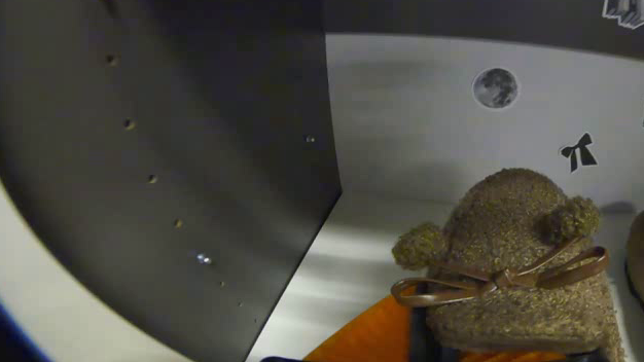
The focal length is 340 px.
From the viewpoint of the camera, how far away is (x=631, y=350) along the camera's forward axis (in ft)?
0.471

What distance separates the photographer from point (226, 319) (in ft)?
0.683

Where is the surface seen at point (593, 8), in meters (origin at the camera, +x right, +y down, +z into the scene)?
(0.203, -0.152, 0.157)

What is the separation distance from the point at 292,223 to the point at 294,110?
0.111 m

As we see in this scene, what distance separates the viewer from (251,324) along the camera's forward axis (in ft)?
0.781

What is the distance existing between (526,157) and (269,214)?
245 mm

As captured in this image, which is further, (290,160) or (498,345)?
(290,160)

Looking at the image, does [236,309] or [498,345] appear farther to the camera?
[236,309]

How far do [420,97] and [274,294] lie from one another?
24.1cm

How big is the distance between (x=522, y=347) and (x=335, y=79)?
11.44 inches

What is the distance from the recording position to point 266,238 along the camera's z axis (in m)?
0.258

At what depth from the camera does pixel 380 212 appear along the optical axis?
0.361m

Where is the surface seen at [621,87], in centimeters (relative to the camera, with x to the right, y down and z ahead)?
(25.4, -8.5, 18.4)

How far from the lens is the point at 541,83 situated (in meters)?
0.221

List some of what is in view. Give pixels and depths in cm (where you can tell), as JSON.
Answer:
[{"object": "brown fuzzy shoe", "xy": [511, 263]}, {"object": "shoe cabinet", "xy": [187, 95], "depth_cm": 15.9}, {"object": "back panel", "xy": [414, 115], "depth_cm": 29.7}, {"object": "white shelf", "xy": [336, 269], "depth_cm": 30.5}]

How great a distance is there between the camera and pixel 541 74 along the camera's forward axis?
0.708ft

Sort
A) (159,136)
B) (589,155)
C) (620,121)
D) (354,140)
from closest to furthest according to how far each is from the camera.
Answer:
(159,136)
(620,121)
(589,155)
(354,140)

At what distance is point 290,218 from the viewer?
29.2cm
